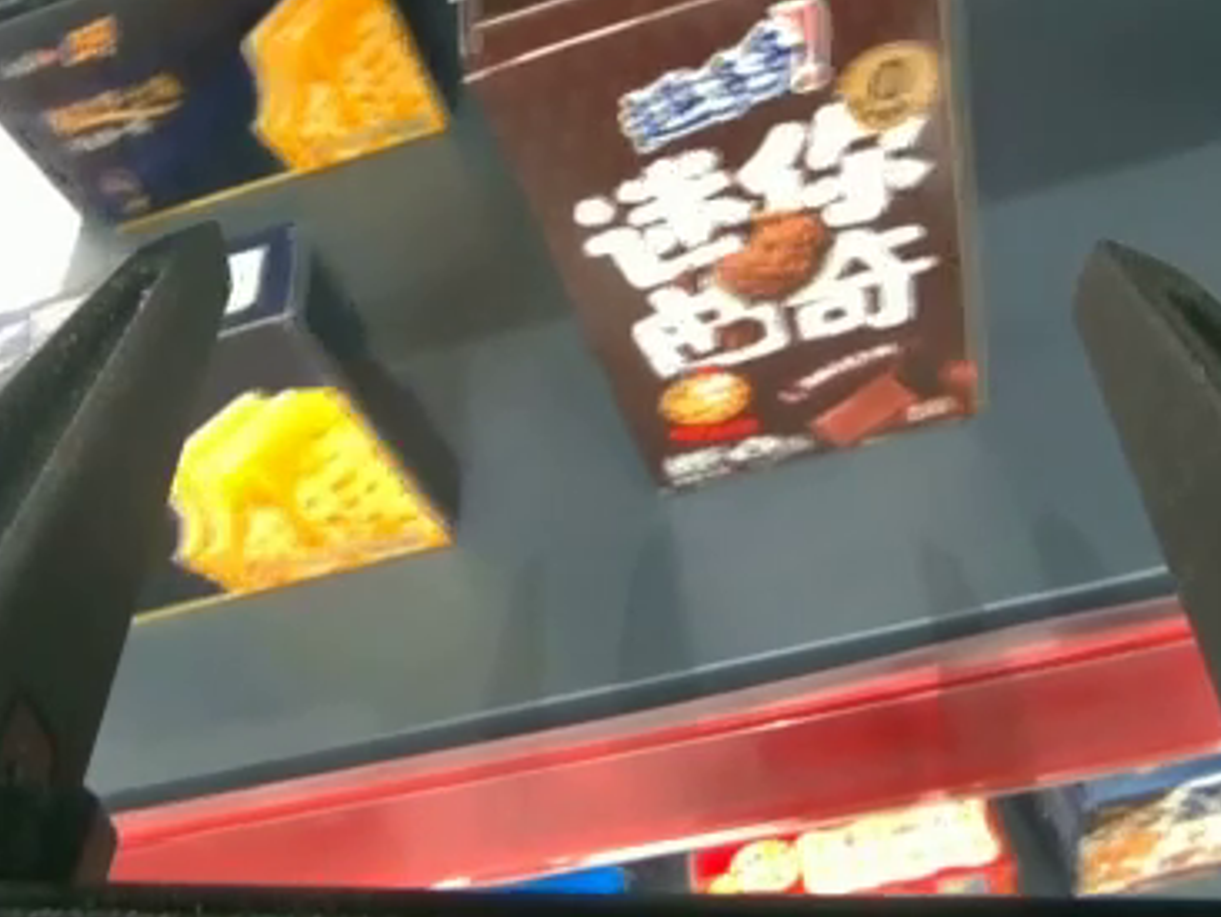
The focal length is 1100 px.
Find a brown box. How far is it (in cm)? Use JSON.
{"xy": [708, 41], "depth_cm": 20.4}
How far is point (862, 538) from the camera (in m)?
0.291
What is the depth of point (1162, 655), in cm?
25.6
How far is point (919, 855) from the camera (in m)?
0.540
